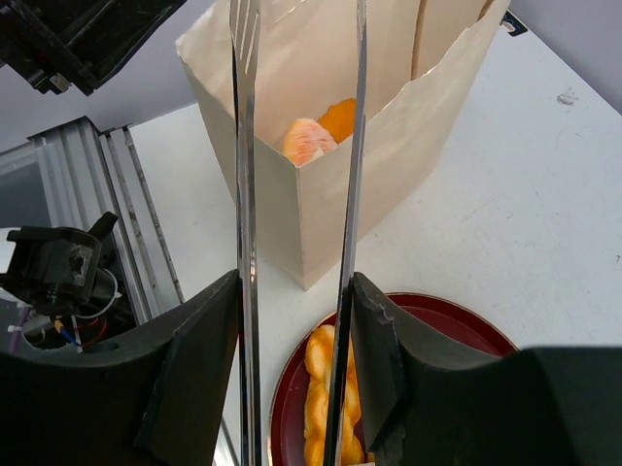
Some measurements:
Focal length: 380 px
### Please give distance of the spot at pixel (219, 398) from the spot at pixel (21, 353). Answer in mm. Answer in a sentence.
The actual distance between the spot at pixel (219, 398) and the spot at pixel (21, 353) is close to 496 mm.

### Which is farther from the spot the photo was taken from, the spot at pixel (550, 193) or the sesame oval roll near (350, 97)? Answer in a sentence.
I'd need a view that shows the sesame oval roll, and this one doesn't.

### What's the depth to the spot at pixel (520, 103)? Answer in mm. Answer in a sentence.
Measured from the camera, the spot at pixel (520, 103) is 593 mm away.

